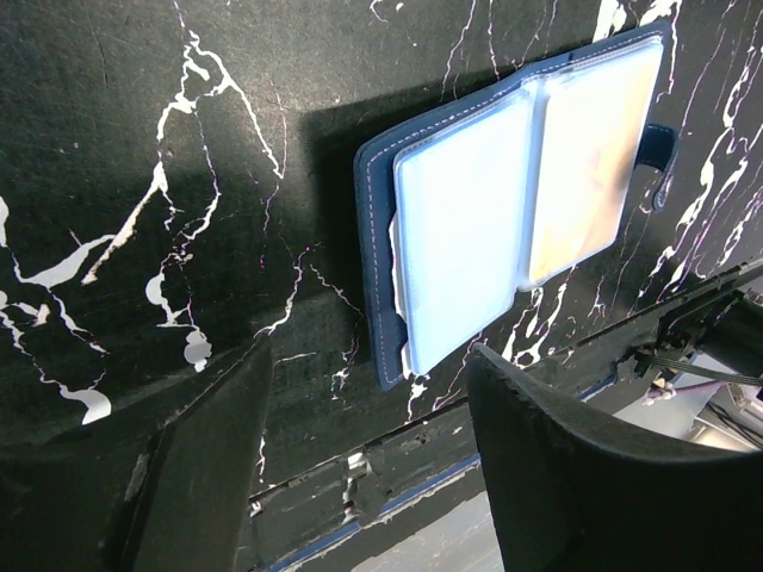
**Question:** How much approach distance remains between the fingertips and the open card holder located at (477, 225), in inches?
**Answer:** About 1.8 in.

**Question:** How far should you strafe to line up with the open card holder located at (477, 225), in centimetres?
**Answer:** From here, 4.0 cm right.

